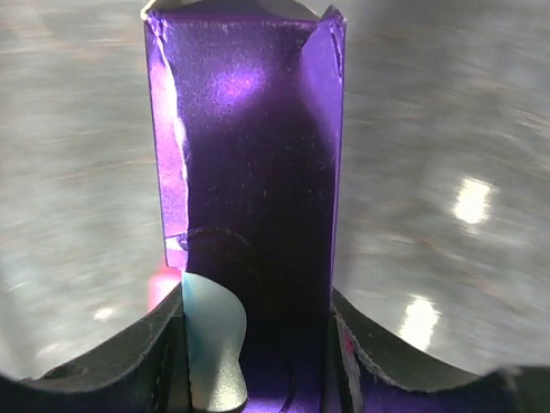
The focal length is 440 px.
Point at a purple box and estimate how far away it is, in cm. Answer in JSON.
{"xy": [247, 66], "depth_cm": 8.7}
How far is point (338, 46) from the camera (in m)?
0.09
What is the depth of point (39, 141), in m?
0.27
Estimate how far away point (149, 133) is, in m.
0.24
